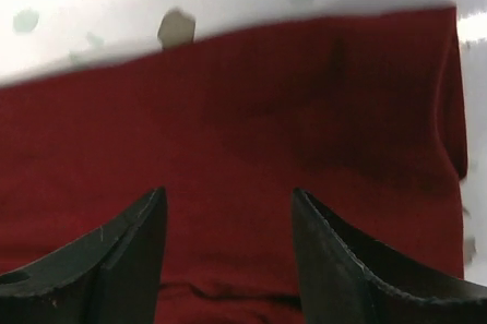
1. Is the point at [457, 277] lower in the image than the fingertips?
yes
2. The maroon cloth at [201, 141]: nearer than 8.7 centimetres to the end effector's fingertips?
yes
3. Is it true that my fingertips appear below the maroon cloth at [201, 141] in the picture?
yes
